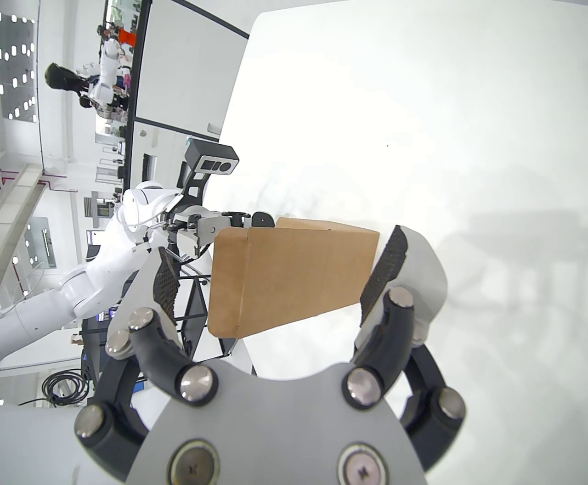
**Question:** What's the distance to the surface at (106, 67) from the camera position (m)?
**Answer:** 1.391 meters

**Question:** Along the viewing direction, how far away is the surface at (206, 157) (m)?
**Answer:** 0.284 meters

**Question:** Depth estimate for the surface at (502, 237), please. Answer in m.
**Answer:** 0.156 meters

